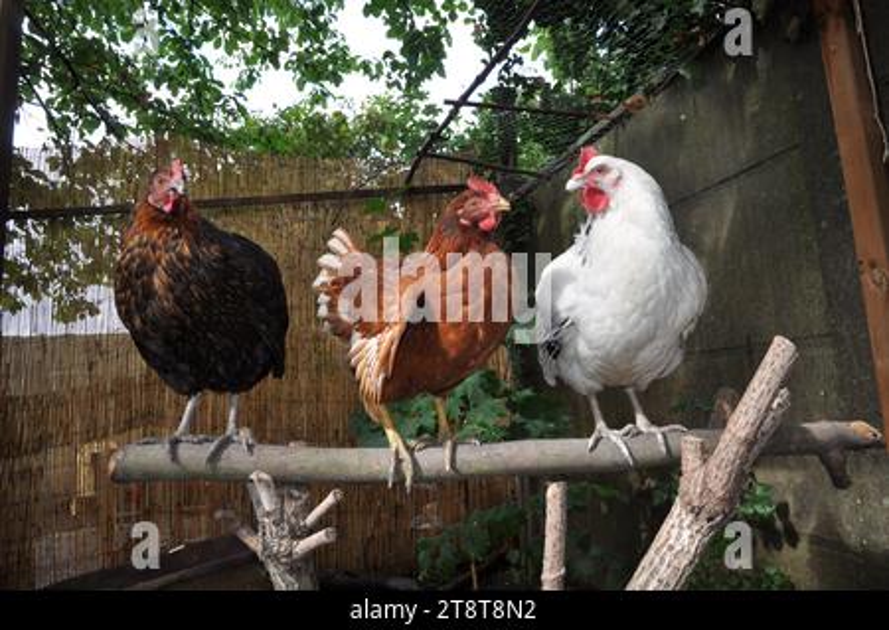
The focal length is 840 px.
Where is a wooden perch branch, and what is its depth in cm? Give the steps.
Pixel: (465, 459)
Edge pixels: (109, 471), (880, 441)
Size in the image = sqrt((880 - 109)**2 + (471 - 441)**2) = 772 px
Physical size ~ 98.0 cm
Distance from the camera = focal length * physical size / size in the image = 840 * 98.0 / 772 = 106.6 cm
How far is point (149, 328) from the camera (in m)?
1.178
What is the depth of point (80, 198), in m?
1.572
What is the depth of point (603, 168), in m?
1.208
